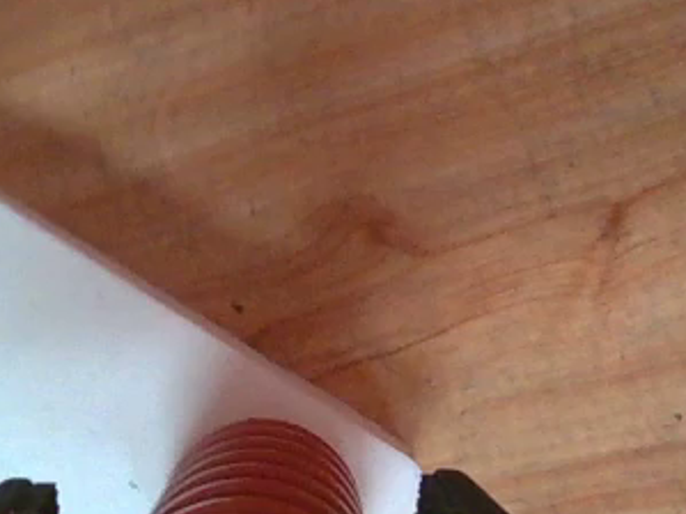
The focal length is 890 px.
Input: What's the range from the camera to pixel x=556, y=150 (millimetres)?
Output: 156
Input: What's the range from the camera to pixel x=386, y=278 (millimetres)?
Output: 154
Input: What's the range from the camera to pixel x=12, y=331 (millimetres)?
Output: 134
